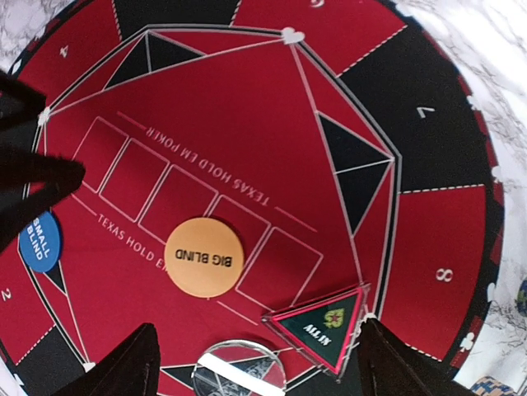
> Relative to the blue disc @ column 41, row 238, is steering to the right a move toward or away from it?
Away from
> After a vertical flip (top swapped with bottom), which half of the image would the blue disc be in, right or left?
Left
